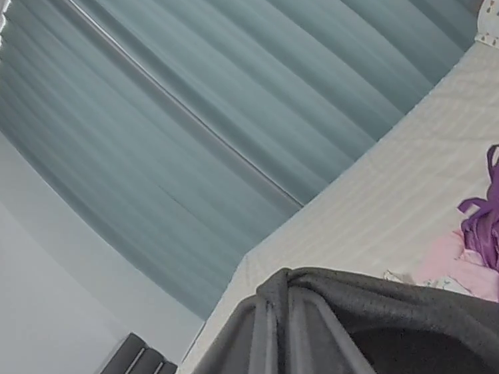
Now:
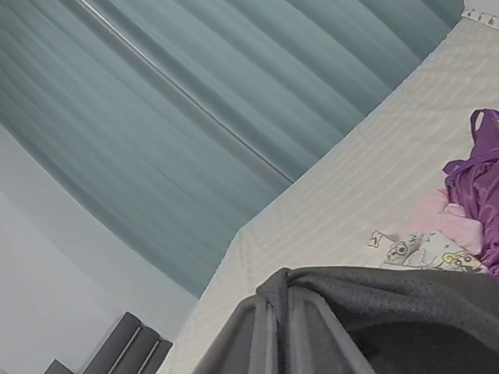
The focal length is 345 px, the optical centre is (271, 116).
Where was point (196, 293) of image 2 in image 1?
[202, 315]
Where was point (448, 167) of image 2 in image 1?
[464, 205]
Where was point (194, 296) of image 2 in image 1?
[200, 318]
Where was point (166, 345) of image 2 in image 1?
[171, 367]
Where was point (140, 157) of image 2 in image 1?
[147, 178]
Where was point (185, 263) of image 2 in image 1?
[192, 286]
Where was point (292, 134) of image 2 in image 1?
[301, 158]
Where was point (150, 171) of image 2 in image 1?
[158, 192]
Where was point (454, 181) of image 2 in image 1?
[471, 225]
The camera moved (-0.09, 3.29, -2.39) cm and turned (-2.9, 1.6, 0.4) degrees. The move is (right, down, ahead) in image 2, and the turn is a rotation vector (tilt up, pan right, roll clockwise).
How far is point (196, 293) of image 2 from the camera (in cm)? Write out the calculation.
In image 1: (202, 315)
Lens distortion: too large to triangulate
Depth ≈ 280.5 cm
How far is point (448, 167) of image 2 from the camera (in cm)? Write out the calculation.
In image 1: (464, 205)
Lens distortion: too large to triangulate
Depth ≈ 60.2 cm
